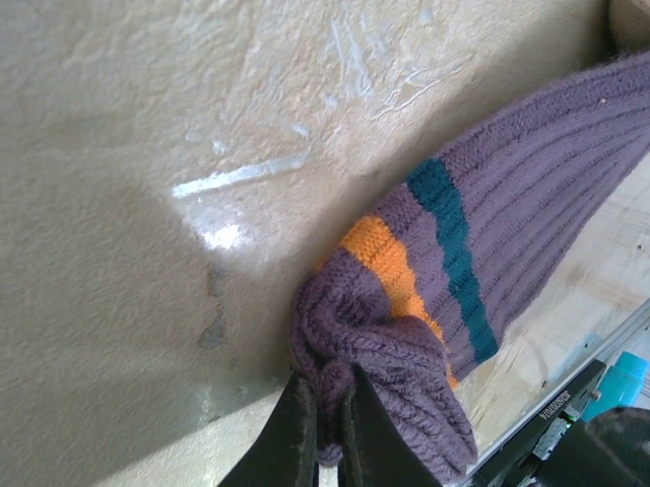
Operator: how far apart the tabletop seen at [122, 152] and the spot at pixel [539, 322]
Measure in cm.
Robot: About 21.9 cm
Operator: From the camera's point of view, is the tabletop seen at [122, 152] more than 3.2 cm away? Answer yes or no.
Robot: Yes
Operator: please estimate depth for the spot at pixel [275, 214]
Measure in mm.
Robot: About 75 mm
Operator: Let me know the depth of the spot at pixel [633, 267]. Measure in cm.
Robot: About 30.5 cm
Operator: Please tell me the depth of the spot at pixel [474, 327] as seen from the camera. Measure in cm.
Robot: About 13.5 cm
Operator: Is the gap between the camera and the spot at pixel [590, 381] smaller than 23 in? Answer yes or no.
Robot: Yes
